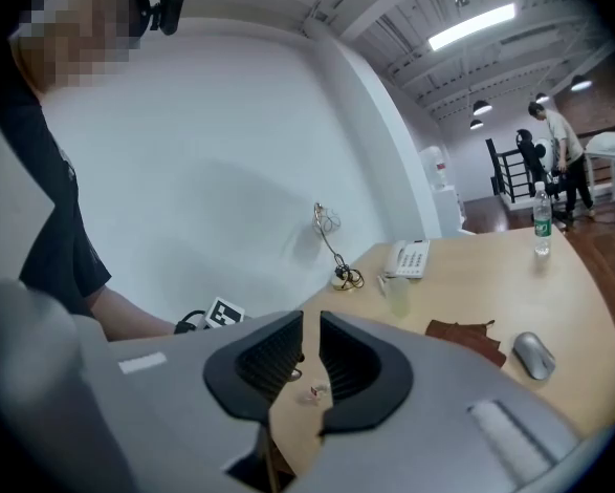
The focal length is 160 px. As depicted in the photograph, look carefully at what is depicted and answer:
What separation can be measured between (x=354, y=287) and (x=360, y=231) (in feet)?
1.440

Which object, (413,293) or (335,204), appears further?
(335,204)

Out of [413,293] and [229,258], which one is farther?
[229,258]

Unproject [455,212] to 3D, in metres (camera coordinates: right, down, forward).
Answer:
(1.506, -0.328, 1.226)

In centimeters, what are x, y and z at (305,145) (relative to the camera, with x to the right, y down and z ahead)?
(-1.6, -56.3, 78.6)

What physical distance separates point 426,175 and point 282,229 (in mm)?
1627

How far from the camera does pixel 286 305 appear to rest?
0.690 m

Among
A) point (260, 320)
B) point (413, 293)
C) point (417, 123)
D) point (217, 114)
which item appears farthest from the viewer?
point (417, 123)

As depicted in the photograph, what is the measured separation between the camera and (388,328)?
78 millimetres

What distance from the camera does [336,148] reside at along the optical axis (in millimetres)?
912

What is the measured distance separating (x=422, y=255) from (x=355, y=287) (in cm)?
30.8

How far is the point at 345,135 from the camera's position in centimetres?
96.8

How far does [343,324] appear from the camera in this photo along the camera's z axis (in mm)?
86

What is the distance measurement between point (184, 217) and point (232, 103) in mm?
613

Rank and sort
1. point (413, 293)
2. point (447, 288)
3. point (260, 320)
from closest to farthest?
point (260, 320), point (447, 288), point (413, 293)

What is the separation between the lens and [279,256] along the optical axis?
27.05 inches

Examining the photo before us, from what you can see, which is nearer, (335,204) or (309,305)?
(309,305)

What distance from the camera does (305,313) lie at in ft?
2.113

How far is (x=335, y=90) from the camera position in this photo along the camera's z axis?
935 millimetres

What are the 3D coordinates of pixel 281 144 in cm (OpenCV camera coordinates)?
(-13.8, -51.8, 71.2)

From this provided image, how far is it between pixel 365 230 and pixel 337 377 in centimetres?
99.3

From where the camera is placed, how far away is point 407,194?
0.980 m

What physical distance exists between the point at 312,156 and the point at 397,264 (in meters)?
0.706
